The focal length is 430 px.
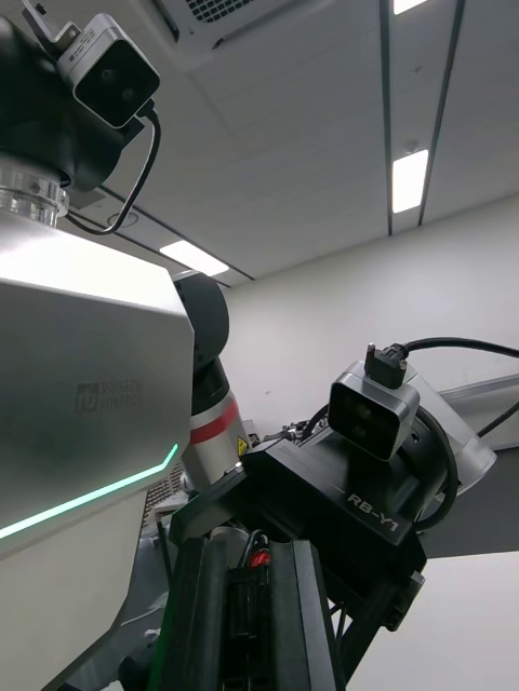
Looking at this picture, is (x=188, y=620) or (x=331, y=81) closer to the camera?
(x=188, y=620)

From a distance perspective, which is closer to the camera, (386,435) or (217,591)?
(217,591)

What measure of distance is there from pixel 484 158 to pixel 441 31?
1836 mm

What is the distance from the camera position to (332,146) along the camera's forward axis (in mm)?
3214

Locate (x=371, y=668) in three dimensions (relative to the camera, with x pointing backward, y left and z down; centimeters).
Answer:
(-69.2, -19.4, 53.2)

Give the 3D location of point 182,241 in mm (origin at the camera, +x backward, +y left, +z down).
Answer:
(-4407, 739, -1095)

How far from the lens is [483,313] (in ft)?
15.613

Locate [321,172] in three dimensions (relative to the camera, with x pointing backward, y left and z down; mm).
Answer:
(-3559, -572, -1469)

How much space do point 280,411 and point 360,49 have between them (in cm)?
415.4

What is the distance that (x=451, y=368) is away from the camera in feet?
15.878

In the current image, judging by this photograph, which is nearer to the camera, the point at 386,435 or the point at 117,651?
the point at 386,435

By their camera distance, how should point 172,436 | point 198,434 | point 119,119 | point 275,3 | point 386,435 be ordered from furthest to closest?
1. point 275,3
2. point 198,434
3. point 172,436
4. point 119,119
5. point 386,435

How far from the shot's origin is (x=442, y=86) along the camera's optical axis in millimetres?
2760

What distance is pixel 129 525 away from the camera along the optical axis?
28.0cm

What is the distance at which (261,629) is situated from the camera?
8.4cm

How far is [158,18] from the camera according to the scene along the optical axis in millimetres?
1856

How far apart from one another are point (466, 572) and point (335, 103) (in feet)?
9.029

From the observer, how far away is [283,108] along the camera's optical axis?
2694mm

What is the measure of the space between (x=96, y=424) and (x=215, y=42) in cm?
235.4

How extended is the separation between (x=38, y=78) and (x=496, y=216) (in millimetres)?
5608

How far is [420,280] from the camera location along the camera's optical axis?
5.103m

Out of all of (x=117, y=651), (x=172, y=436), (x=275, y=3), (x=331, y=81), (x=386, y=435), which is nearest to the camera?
(x=386, y=435)

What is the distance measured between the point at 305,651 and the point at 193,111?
2927 millimetres
